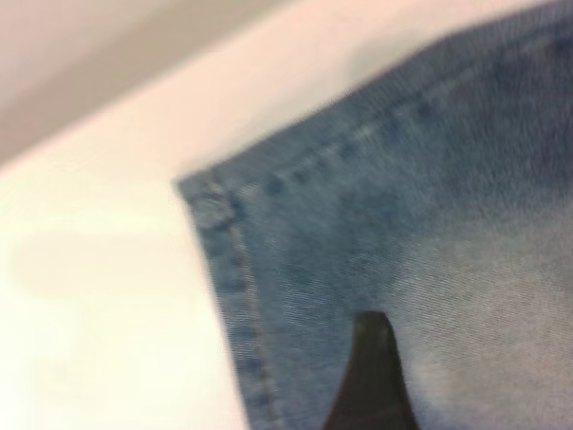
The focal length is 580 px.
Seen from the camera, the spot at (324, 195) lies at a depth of 26.1 cm.
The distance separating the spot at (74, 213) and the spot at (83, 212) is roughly 0.5 cm.
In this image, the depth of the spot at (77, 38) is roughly 30.4 cm.
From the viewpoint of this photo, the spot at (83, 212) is 29.9 cm away.
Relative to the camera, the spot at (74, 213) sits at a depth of 30.1 cm.
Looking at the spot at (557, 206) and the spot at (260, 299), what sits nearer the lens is the spot at (557, 206).
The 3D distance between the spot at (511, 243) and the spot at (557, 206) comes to 2.3 cm.
